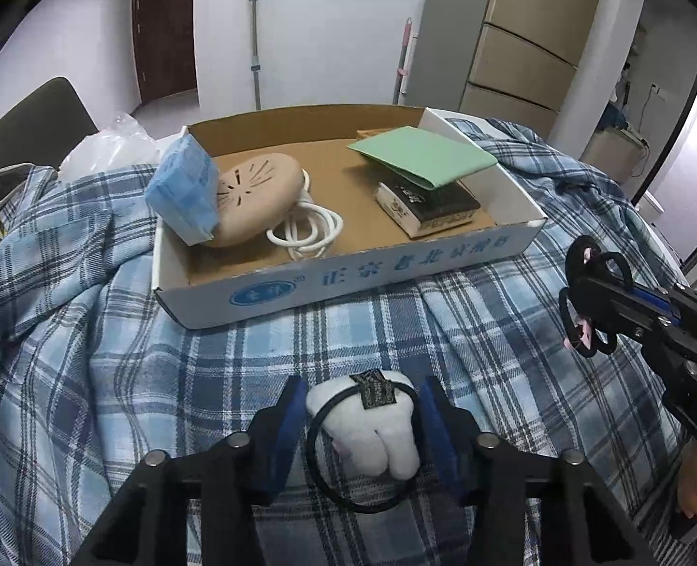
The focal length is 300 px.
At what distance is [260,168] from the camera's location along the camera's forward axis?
0.18 m

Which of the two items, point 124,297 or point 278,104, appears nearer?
point 124,297

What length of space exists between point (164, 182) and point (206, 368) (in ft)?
0.30

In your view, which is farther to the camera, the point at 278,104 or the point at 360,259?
the point at 278,104

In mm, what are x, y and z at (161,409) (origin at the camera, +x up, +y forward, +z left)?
(-51, 99, 80)

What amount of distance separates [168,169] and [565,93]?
1.44 metres

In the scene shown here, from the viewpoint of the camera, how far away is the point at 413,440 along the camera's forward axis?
102 mm

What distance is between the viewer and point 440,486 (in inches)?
4.06

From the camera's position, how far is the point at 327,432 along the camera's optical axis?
0.11 meters

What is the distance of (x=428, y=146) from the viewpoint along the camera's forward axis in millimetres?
201

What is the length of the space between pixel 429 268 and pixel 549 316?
96mm

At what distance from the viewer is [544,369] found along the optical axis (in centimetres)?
14.5

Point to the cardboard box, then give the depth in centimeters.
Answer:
[344,280], 14.8 centimeters

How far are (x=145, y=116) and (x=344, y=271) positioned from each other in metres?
3.60

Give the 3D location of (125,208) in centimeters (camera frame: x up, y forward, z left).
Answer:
(5.5, 15.9, 15.5)

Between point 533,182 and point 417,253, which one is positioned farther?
point 533,182

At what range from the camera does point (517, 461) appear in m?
0.06

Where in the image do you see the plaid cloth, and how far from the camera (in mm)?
[122, 391], 105 mm

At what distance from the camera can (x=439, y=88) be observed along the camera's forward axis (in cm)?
96.8

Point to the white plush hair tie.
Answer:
(363,424)
